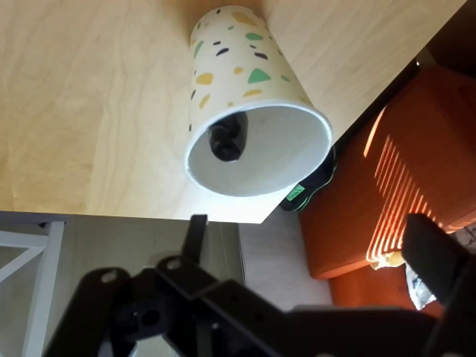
From the image, the width of the cup at pixel (242,74) is estimated at 69 millimetres.
The real-world length of the cup at pixel (242,74) comes to approximately 114 millimetres.
Straight-line distance, the cup at pixel (242,74) to the marker at pixel (225,141): 46 millimetres.
